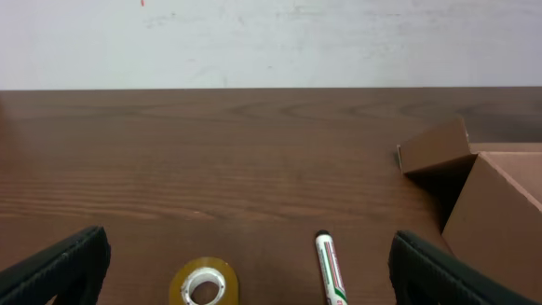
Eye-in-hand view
(1) How far would my fingertips travel in a straight line to get to the marker, in cm? Leave out the unit.
Solution: 19.9
(2) In the direction the fingers point, how far is the box near (x=493, y=226) ahead of the jaws, in cm? Leave out the unit.
Solution: 10.5
(3) Across and up/down, how far is the tape from where the TCP is pointing, in cm?
Solution: left 3.4, down 13.7
(4) Can you see if the box near (x=493, y=226) is left of the fingertips?
Solution: nope
(5) How far does the TCP still need to travel forward to reach the level of the tape, in cm? Leave out the unit.
Solution: 10.7
